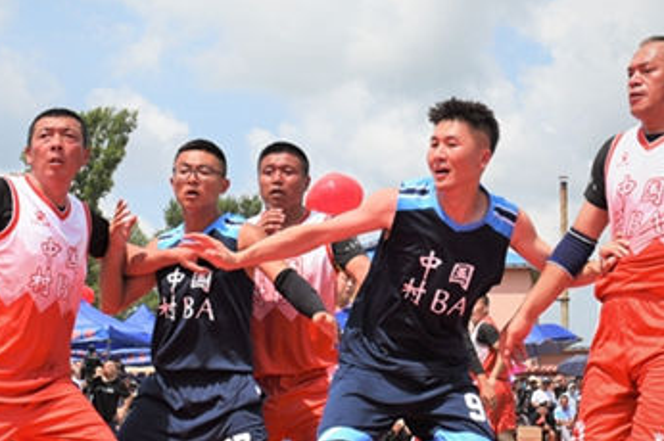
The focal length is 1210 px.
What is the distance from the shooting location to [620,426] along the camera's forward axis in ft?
17.4

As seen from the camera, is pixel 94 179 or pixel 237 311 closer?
pixel 237 311

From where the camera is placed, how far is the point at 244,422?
5785mm

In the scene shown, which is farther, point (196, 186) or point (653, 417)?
point (196, 186)

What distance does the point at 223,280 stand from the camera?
5.98 m

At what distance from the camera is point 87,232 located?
5.78 metres

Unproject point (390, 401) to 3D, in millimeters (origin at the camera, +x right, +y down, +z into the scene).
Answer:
(268, 842, 5615)

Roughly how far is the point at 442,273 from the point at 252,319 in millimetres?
1116

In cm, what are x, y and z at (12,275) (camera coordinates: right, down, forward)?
(-145, 25, 536)

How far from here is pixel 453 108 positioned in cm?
591

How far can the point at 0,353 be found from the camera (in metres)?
5.28

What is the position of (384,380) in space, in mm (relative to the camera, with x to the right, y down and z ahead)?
(243, 748, 5644)

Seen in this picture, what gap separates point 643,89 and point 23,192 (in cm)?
285

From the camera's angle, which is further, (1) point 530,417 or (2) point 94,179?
(2) point 94,179

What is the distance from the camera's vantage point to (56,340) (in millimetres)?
5468

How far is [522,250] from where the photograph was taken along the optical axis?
6.01 metres

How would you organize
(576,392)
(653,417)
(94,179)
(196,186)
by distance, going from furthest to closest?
1. (94,179)
2. (576,392)
3. (196,186)
4. (653,417)

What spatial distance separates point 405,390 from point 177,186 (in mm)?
1607

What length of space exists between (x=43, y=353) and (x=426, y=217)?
1.90 meters

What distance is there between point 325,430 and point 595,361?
1253 millimetres

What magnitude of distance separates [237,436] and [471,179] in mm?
1657

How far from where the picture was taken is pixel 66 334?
18.3 ft

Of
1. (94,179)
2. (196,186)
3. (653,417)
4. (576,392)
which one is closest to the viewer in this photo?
(653,417)
